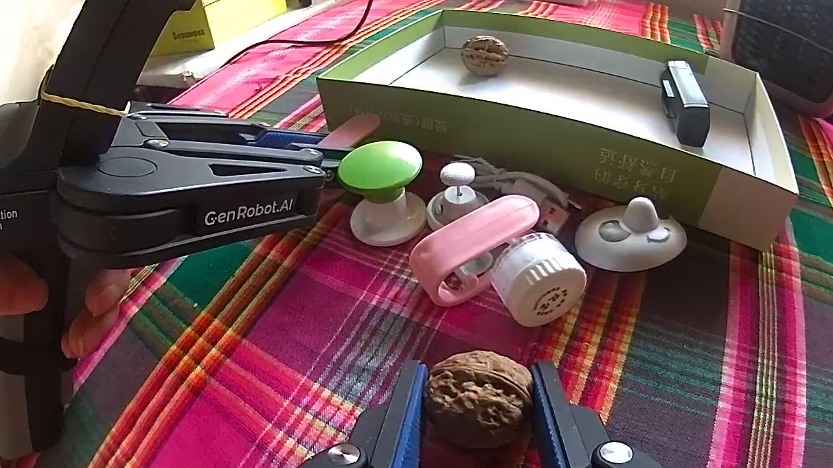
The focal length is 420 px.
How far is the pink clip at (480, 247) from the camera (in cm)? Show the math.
True span ≈ 4.7 cm
Edge pixels: (419, 283), (539, 214)
Span in the image = √((539 − 419)² + (283 − 214)²) = 138 px
Depth = focal length × true span ÷ span in the image = 420 × 4.7 ÷ 138 = 14.3 cm
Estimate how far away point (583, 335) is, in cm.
14.0
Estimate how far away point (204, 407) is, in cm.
12.2
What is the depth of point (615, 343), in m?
0.137
